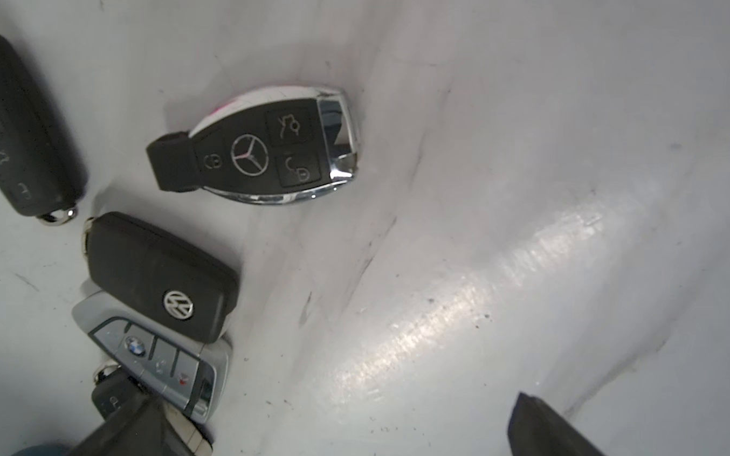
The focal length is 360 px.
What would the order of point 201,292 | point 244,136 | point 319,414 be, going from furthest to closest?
point 319,414, point 201,292, point 244,136

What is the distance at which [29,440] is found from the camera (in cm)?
21.8

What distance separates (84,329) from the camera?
0.16 meters

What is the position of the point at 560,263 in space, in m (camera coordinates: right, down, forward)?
(0.064, 0.011, 0.126)

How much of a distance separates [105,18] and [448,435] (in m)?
0.20

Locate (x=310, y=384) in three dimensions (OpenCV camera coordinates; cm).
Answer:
(-2.5, 6.4, 16.3)

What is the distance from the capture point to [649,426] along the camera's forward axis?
142 mm

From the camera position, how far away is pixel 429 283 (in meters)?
0.14

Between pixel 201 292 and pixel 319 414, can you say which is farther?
pixel 319 414

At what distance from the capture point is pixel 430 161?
0.12 m

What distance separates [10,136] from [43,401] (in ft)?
0.52

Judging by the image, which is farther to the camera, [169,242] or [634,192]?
[169,242]

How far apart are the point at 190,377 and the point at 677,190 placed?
7.32 inches

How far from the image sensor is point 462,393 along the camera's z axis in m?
0.15

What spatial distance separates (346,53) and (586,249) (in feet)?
0.32

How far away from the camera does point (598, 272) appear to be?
0.12 metres

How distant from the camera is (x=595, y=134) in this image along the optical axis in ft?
0.36

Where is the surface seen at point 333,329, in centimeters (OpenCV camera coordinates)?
(-1.3, 3.8, 15.0)

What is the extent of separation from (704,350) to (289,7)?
0.17 m

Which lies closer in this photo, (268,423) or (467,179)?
(467,179)

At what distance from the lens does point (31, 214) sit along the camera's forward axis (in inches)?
5.42

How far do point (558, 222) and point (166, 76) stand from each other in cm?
14.1

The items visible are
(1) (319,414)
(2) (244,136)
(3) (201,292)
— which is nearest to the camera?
(2) (244,136)
